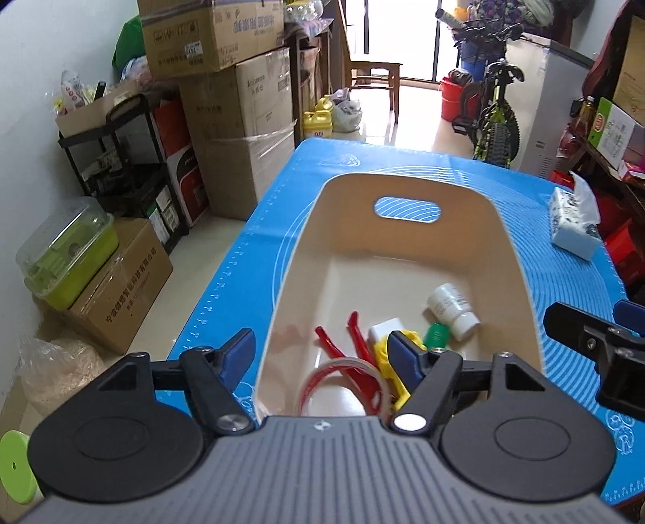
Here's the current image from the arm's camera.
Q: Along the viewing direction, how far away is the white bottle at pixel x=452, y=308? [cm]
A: 29.7 centimeters
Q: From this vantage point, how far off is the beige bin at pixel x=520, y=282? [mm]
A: 223 millimeters
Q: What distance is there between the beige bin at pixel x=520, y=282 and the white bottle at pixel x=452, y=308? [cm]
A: 8.8 centimeters
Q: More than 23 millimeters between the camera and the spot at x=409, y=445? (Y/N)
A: Y
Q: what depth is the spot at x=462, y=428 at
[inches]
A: 2.1 inches
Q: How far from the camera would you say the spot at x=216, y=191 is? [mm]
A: 1107 millimeters
